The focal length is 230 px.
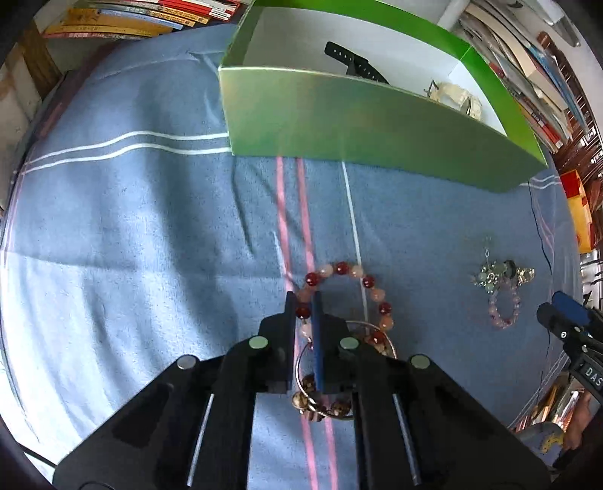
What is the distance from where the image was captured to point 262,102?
96mm

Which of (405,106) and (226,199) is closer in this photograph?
(405,106)

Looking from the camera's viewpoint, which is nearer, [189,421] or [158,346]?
[189,421]

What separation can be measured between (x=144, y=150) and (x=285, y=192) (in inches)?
4.45

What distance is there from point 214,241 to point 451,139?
16.3cm

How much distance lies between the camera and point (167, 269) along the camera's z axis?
0.400 ft

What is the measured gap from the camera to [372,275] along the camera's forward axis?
141 mm

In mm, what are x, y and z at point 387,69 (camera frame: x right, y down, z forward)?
(99, -195, 199)

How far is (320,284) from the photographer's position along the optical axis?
5.31 inches

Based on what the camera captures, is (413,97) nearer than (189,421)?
No

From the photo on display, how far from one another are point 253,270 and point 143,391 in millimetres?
91

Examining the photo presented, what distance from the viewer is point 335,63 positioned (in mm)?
186

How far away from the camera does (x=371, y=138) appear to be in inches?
4.97

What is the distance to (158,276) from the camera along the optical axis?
0.120 m

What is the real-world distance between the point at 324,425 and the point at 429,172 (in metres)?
0.200

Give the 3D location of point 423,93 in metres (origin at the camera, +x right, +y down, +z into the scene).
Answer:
(0.139, -0.166, 0.197)

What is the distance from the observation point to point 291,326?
9.1 cm
